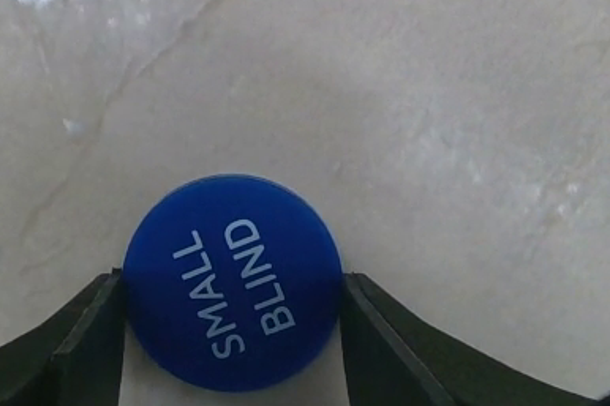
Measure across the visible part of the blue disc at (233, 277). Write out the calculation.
Actual size ≈ 4.6 cm
Edges: (233, 176), (233, 390)
Size in pixels = 390 − 176 = 214 px
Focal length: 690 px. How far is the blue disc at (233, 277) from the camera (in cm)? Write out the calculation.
Distance = focal length × actual size / size in pixels = 690 × 4.6 / 214 = 14.8 cm
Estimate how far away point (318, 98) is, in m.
0.15
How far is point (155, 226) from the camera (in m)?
0.14
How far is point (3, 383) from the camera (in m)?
0.08
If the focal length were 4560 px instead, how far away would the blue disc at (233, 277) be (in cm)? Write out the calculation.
Distance = focal length × actual size / size in pixels = 4560 × 4.6 / 214 = 98.0 cm
